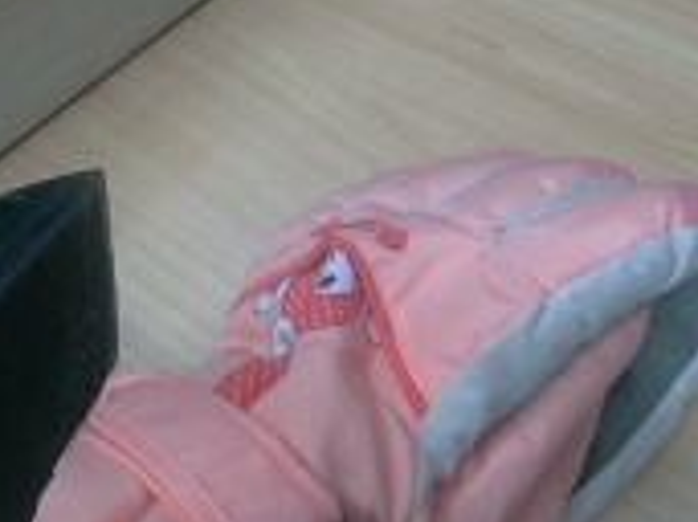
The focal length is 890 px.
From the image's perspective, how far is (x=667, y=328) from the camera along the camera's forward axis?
252 mm

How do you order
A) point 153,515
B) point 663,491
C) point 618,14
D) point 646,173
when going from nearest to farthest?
1. point 153,515
2. point 663,491
3. point 646,173
4. point 618,14

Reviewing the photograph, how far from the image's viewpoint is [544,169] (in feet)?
0.727

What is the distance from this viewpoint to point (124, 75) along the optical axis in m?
0.375

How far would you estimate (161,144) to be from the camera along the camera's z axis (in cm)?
34.8

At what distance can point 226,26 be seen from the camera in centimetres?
38.8

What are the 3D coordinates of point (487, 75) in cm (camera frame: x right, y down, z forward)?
(5.8, -7.7, 36.0)

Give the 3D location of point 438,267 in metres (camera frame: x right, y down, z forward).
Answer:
(0.020, 0.001, 0.193)

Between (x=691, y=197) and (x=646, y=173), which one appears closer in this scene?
(x=691, y=197)

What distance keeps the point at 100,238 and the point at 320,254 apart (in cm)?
11.2

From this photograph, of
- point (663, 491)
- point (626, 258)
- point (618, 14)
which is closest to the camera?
point (626, 258)

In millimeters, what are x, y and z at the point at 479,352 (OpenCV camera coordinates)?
(27, 18, 181)

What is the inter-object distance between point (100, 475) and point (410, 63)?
0.811 feet

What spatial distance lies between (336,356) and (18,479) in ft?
0.348

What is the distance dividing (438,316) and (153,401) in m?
0.060

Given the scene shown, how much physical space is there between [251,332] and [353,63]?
0.198m

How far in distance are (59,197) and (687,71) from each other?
1.060 feet

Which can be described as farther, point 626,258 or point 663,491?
point 663,491

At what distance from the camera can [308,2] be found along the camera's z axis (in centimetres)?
39.5

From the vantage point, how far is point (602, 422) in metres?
0.242

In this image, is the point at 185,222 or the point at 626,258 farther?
the point at 185,222

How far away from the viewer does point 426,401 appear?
0.590 ft

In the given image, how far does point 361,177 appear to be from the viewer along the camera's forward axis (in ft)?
1.087
